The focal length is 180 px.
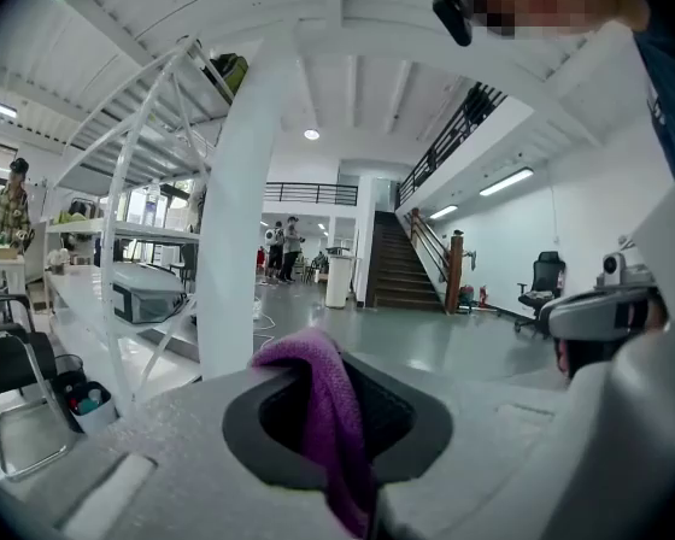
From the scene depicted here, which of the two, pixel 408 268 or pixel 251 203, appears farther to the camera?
pixel 408 268

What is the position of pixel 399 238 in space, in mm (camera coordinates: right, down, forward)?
(1672, -859, 4702)

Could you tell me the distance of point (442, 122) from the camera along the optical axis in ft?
14.62

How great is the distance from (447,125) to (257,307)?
4733mm

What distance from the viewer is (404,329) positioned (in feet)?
6.14

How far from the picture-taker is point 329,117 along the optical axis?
5270mm

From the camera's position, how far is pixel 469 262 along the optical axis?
384.7cm

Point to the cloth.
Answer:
(329,423)

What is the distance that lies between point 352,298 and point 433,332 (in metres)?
1.65

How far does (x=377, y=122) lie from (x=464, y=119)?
4.14 metres

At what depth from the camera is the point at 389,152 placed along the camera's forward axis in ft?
19.74

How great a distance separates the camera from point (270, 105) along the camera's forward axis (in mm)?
805

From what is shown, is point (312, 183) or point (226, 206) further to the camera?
point (312, 183)

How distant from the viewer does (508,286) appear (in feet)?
8.69

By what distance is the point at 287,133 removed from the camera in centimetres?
593.4

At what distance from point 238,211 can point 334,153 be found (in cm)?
677.3

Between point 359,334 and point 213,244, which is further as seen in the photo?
point 359,334

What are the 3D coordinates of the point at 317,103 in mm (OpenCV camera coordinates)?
(-649, -5385, 4574)
